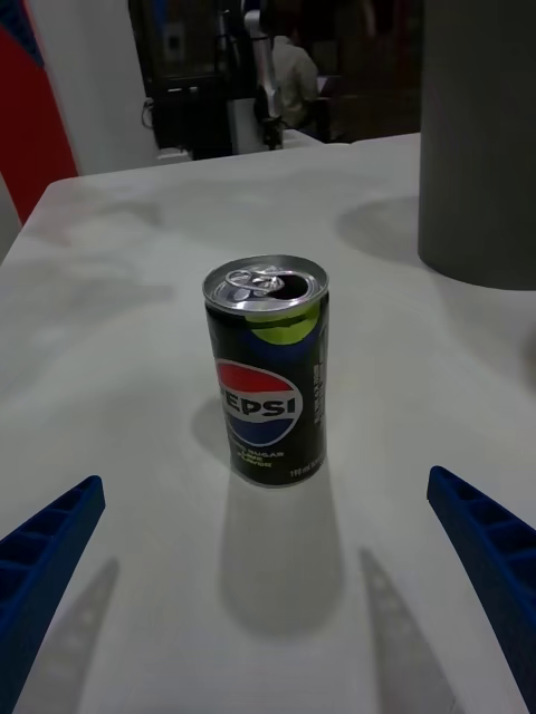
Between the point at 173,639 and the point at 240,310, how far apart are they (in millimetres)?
126

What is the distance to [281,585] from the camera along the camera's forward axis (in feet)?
0.58

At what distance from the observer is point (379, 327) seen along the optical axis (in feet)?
1.10

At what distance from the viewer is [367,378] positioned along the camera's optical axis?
28.6 centimetres

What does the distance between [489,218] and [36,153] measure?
5.199 feet

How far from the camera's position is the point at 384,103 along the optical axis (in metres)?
4.14

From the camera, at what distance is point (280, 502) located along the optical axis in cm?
21.1

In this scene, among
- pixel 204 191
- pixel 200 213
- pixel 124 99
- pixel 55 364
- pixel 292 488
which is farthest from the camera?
pixel 124 99

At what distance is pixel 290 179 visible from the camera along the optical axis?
701mm

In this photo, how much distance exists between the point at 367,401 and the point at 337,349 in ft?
0.19

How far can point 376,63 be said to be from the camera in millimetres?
4077

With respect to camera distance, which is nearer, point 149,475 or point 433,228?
point 149,475

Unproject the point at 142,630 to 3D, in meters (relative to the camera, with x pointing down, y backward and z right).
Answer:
(0.104, -0.166, -0.046)

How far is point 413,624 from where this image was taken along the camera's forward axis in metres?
0.16

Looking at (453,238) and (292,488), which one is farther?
(453,238)

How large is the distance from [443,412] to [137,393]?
0.623 ft

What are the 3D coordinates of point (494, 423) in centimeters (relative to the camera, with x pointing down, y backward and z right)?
(3.6, -24.7, 13.1)
